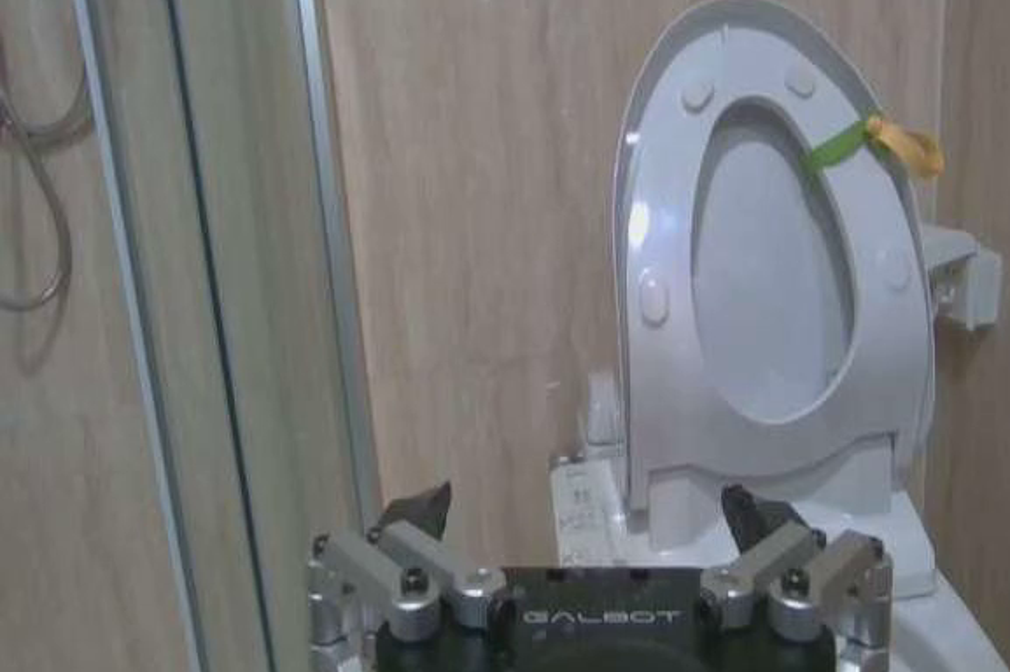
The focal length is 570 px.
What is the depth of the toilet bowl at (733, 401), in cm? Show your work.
Physical span ≈ 46.6 cm
Opposite edges: (584, 438), (931, 353)
Span in pixels = √((931 − 584)² + (438 − 353)²) = 357 px
Distance = focal length × physical span / span in pixels = 570 × 46.6 / 357 = 74.4 cm
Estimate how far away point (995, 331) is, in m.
0.965
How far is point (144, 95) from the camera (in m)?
0.898
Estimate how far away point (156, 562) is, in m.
1.005
